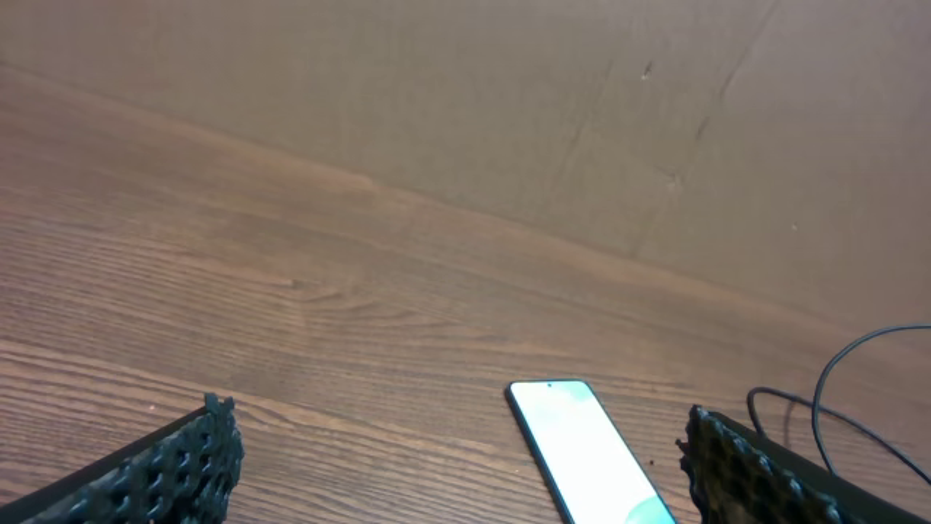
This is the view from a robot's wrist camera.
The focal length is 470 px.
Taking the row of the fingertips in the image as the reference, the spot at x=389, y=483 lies below it.
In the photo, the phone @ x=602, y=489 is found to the right of the gripper.
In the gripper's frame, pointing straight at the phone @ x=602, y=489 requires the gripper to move down.
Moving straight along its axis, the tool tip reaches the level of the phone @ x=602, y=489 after 0.14 metres.
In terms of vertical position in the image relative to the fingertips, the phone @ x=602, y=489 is further down.
